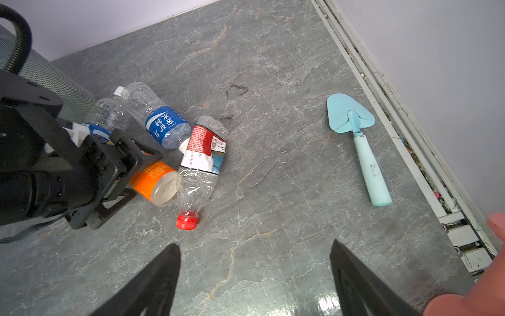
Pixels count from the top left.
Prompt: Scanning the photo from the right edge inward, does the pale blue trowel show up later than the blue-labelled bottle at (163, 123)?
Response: No

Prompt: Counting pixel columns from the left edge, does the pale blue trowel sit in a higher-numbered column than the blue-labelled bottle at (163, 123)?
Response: Yes

